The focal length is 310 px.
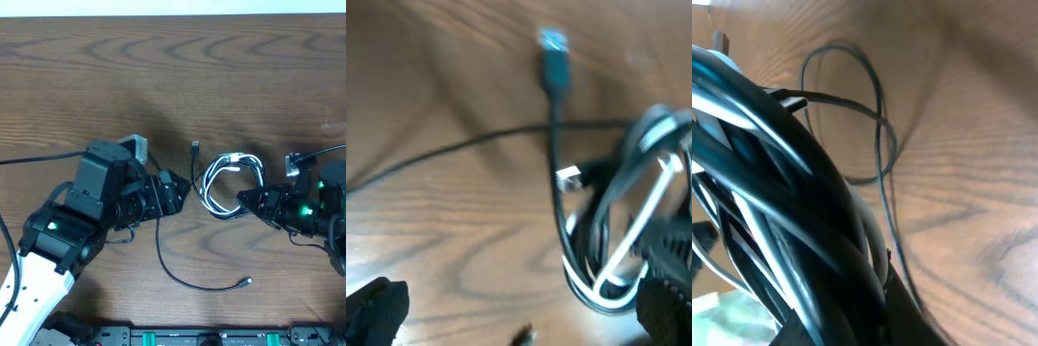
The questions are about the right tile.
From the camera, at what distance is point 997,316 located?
22.9cm

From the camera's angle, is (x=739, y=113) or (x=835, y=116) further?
(x=835, y=116)

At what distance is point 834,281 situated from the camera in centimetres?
7.0

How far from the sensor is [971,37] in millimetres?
209

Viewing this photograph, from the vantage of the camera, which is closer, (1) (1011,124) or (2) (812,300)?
(2) (812,300)

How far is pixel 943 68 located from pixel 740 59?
21.94 inches

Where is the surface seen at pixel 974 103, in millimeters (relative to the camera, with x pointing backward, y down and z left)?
(-215, -47, -73)

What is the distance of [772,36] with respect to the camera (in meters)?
0.485

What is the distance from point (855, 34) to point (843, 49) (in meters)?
0.027

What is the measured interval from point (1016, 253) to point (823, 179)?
0.600 ft

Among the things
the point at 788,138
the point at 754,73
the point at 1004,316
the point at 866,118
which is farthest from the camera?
the point at 754,73

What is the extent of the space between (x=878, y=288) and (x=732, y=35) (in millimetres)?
759

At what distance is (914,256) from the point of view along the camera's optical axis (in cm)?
29.2

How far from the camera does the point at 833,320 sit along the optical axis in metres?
0.067

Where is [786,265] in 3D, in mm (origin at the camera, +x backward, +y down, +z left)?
(-70, 21, 18)

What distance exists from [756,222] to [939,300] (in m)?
0.242

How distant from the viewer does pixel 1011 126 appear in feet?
0.649

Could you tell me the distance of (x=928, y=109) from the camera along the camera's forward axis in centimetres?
24.9

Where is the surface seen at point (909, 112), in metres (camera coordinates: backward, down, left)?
(-0.267, -0.051, -0.036)

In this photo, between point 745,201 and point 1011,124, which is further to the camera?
point 1011,124

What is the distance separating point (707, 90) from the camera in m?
0.068

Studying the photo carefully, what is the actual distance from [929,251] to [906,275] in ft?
0.149

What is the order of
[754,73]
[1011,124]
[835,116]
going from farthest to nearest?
[754,73] → [835,116] → [1011,124]
